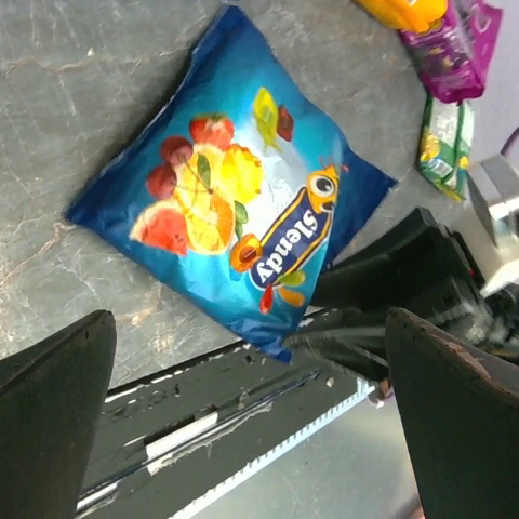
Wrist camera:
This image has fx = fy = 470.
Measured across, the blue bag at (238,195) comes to 6.6 in.
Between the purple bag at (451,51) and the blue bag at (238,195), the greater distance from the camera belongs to the purple bag.
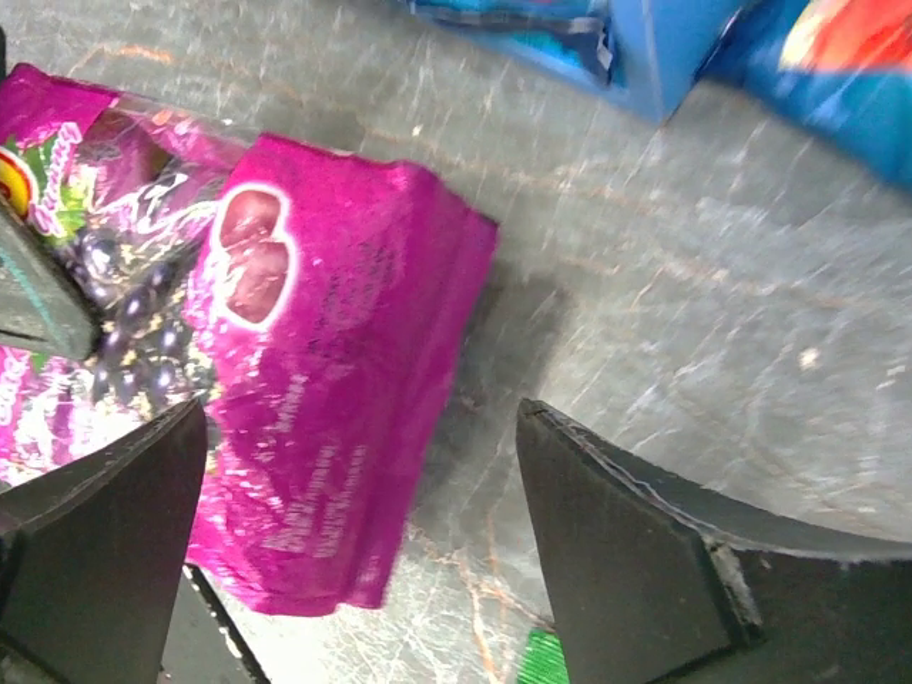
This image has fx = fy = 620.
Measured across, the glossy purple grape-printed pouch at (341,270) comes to 3.0 in.
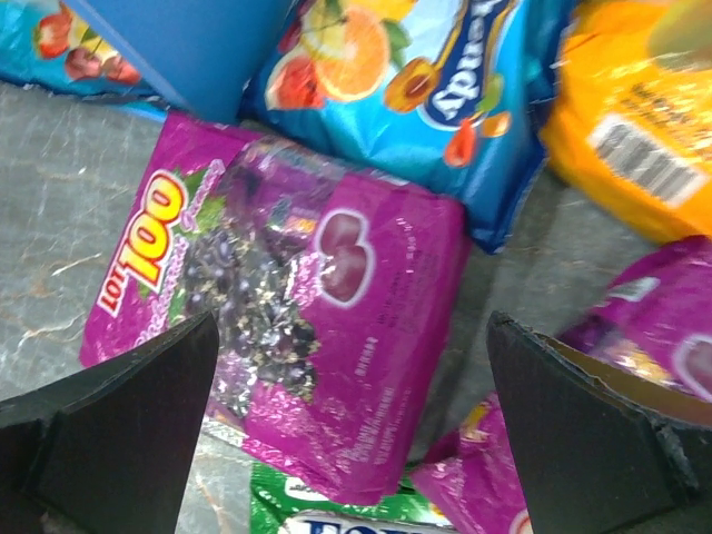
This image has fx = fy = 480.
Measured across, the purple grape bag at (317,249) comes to 6.0 in.
